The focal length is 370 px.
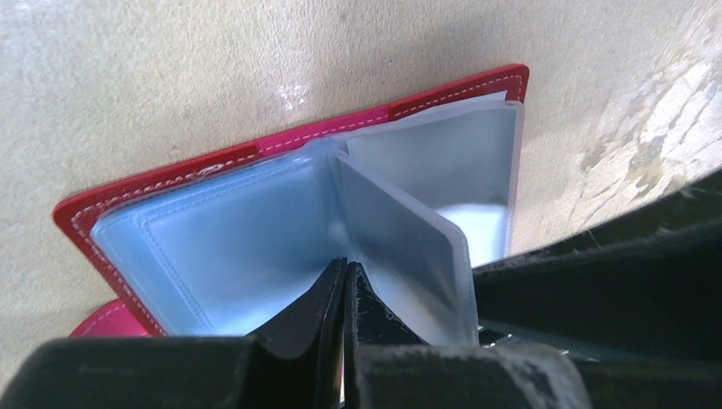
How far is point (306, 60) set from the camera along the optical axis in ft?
0.35

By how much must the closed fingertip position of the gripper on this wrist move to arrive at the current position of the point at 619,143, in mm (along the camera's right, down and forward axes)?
(139, -58, 40)

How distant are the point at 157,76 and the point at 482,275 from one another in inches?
4.04

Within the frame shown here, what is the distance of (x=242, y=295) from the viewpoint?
5.21 inches

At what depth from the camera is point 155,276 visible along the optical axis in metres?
0.11

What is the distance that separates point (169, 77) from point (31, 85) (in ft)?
0.10

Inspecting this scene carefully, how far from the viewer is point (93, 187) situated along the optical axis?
0.337ft

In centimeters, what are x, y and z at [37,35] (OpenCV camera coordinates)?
(-7.3, -3.8, 8.1)

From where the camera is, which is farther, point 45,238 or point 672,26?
point 672,26

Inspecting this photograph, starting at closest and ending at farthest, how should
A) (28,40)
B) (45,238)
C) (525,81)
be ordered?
(28,40) < (45,238) < (525,81)

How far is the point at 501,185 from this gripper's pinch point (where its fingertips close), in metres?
0.07

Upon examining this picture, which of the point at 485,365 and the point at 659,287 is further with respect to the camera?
the point at 659,287

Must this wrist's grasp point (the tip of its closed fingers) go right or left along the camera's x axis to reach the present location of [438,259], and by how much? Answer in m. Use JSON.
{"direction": "right", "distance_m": 0.026}

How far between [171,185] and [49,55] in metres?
0.04

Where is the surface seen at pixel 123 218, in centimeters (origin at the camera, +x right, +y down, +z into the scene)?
(-6.9, 0.3, 10.3)

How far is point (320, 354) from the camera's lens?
0.223 ft

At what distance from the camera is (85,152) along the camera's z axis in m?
0.10

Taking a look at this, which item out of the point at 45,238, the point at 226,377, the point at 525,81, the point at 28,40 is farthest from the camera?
the point at 525,81

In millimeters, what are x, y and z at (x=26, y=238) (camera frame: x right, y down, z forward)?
(-96, 9, 103)

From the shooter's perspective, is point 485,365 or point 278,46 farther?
point 278,46

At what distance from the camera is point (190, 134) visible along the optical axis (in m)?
0.10

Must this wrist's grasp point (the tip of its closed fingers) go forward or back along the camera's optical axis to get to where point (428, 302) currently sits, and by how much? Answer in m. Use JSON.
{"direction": "back", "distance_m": 0.041}

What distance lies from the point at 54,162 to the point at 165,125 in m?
0.03

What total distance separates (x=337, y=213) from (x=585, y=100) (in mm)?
121

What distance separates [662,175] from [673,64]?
8.1 centimetres

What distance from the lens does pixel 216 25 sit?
0.09 metres

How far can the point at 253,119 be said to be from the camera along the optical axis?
4.30 inches
